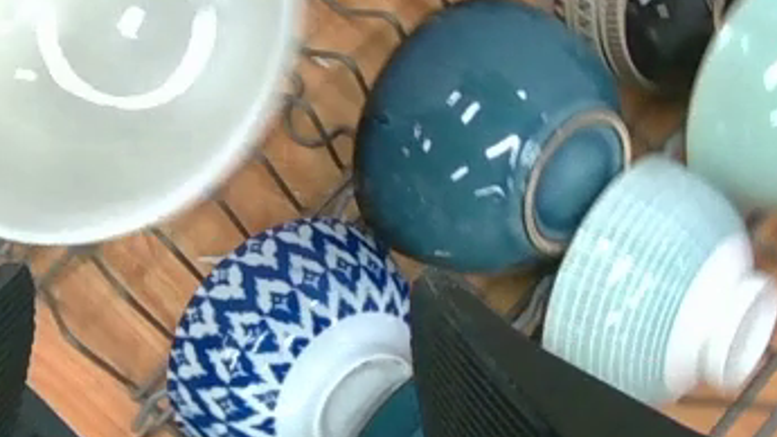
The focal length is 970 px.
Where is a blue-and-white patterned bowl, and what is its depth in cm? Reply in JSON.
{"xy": [289, 361], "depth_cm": 36.0}
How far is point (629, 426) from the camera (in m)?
0.086
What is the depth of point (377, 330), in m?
0.372
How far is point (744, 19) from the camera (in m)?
0.396
